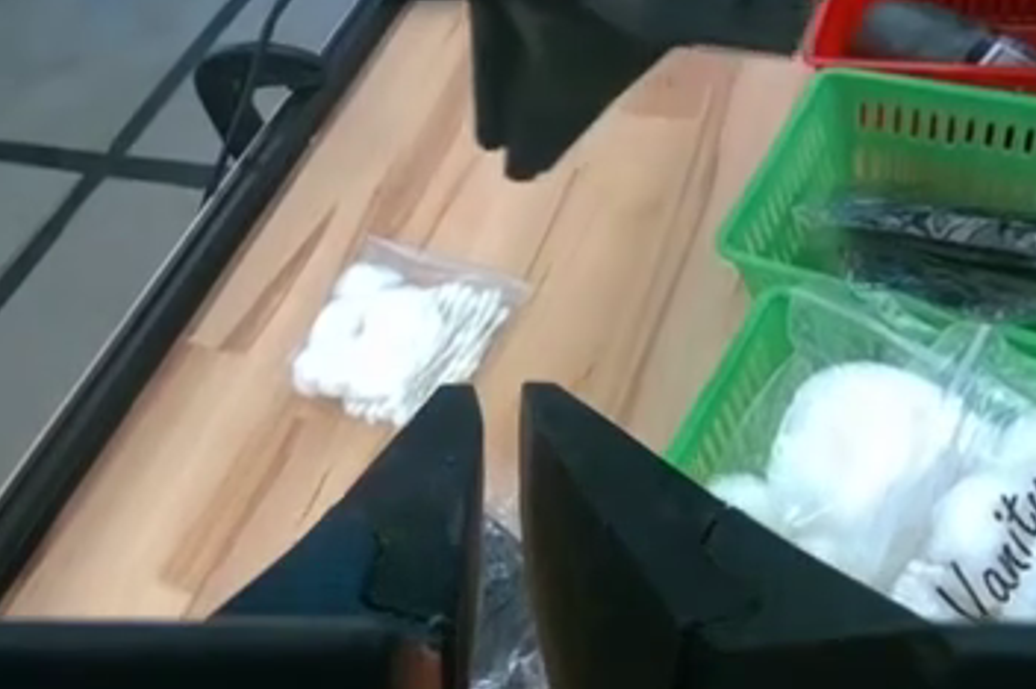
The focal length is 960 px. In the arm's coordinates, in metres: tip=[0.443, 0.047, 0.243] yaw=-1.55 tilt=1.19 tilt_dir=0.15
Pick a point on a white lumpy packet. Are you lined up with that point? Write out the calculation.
White lumpy packet: pixel (401, 334)
Going straight down, the gripper lands: below the image
Error right in the image ≈ -0.090 m
Error up in the image ≈ 0.222 m
Image right, in the arm's axes = (cos(yaw), sin(yaw)) = (cos(-1.55), sin(-1.55)) = (0.021, -1.000)
Image up, in the arm's axes = (-sin(yaw), cos(yaw)) = (1.000, 0.021)
Move = error right × image right + error up × image up = -0.090 × (0.021, -1.000) + 0.222 × (1.000, 0.021) = (0.220, 0.095) m
New position = tip + move = (0.443, 0.047) + (0.220, 0.095) = (0.663, 0.142) m
Distance to move = √(0.220² + 0.095²) = 0.240 m
Lined up (within 0.02 m)? 0.240 ≥ 0.02, so no
